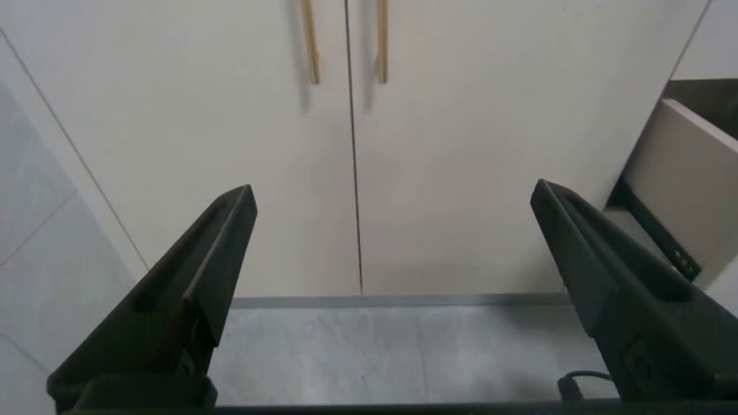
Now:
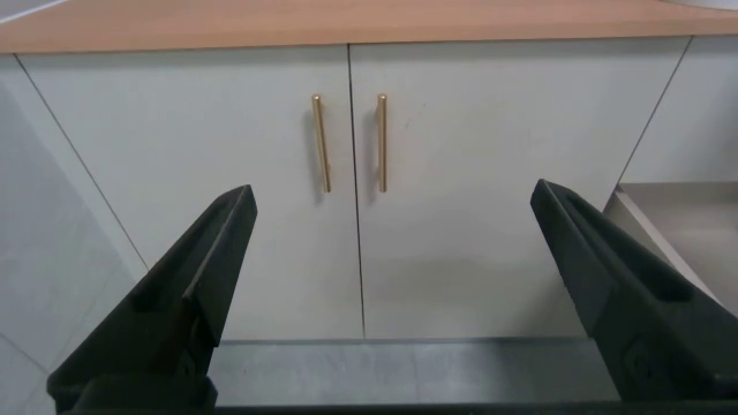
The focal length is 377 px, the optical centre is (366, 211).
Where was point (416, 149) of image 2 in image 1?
[424, 26]
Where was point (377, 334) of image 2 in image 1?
[377, 291]
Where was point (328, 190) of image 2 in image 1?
[316, 83]
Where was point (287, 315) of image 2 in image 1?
[273, 264]
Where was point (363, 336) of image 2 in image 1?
[361, 293]
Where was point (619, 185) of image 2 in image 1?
[670, 85]
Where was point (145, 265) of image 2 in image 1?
[106, 196]
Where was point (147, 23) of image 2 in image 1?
out of view
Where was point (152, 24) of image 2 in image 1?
out of view
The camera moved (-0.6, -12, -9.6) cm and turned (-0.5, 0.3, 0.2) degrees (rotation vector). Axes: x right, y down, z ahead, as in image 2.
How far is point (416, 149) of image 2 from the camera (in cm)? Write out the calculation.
Same point in image 1: (424, 26)
Lens distortion: small
Without the rotation = (424, 26) rotated by (0.5, -0.3, -0.2) degrees = (422, 22)
Shift in y = 22 - 149 = -127 px
Pixels from centre = 22 - 211 = -189 px
Depth = (focal length * move down - pixels from centre * move ahead) / shift = (377 * (-12) - (-189) * (-9.6)) / (-127) = (-4524 - 1814.4) / (-127) = -6338.4 / (-127) = 49.9 cm
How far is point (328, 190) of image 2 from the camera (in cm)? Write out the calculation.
Same point in image 1: (316, 83)
Lens distortion: small
Without the rotation = (316, 83) rotated by (0.5, -0.3, -0.2) degrees = (313, 79)
Shift in y = 79 - 190 = -111 px
Pixels from centre = 79 - 211 = -132 px
Depth = (focal length * move down - pixels from centre * move ahead) / shift = (377 * (-12) - (-132) * (-9.6)) / (-111) = (-4524 - 1267.2) / (-111) = -5791.2 / (-111) = 52.2 cm
